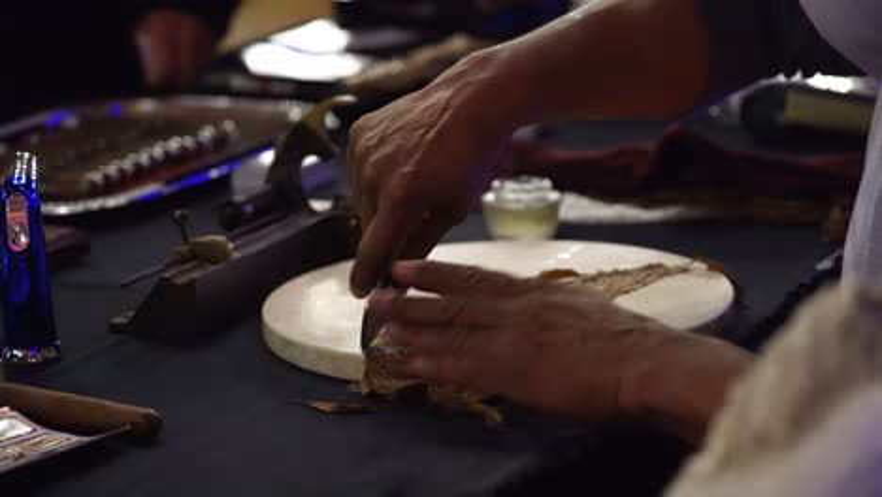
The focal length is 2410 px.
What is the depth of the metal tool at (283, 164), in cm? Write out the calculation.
Opposite edges: (353, 95), (230, 231)
Actual size across the view ~ 12.1 cm
Apparent size = sqrt((353 - 230)**2 + (231 - 95)**2) = 183 px
Depth = focal length * actual size / apparent size = 2410 * 12.1 / 183 = 159.3 cm
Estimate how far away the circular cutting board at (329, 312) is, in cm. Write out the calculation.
Opposite edges: (269, 347), (728, 276)
Actual size across the view ~ 28.1 cm
Apparent size = sqrt((728 - 269)**2 + (347 - 276)**2) = 464 px
Depth = focal length * actual size / apparent size = 2410 * 28.1 / 464 = 146.0 cm
